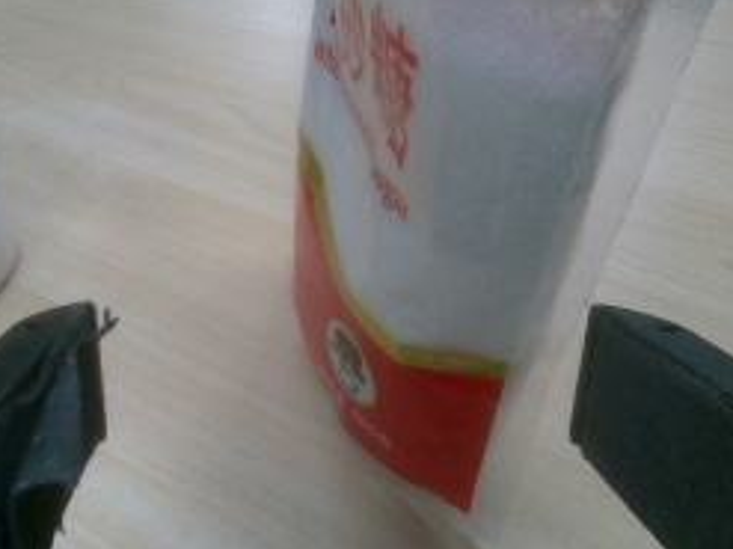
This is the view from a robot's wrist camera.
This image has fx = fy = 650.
From the camera's viewpoint, the farther of the sugar pouch at <479, 206> and the point at <559, 396> is the point at <559, 396>.
From the camera's viewpoint, the farther of the point at <476, 440> and the point at <526, 200> is the point at <476, 440>.
From the camera's viewpoint, the farther of the point at <137, 265> and the point at <221, 176> is the point at <221, 176>.
